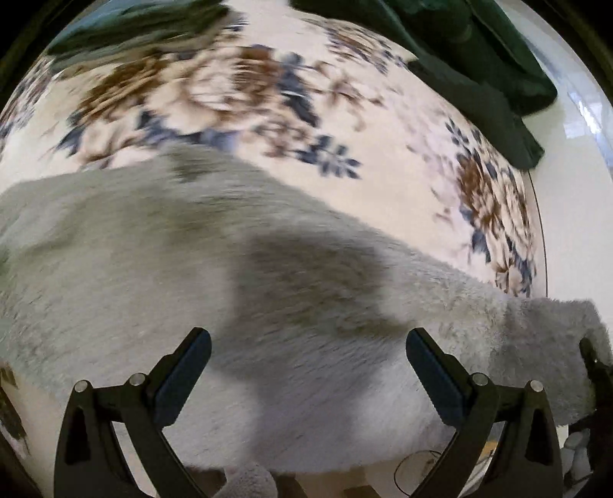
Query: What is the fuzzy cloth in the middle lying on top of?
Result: It is lying on top of a cream fabric with a brown and blue flower pattern.
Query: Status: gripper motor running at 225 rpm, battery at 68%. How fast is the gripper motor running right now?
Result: The gripper motor is running at 225 rpm.
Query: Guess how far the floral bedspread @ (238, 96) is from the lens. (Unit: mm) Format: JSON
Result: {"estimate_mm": 232}
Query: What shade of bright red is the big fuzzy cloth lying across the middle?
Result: It's grey, not red.
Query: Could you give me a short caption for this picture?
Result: A robot gripper hovers over a rumpled fuzzy cloth spread on flower-patterned fabric.
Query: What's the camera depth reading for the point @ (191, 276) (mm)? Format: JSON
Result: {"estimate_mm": 182}
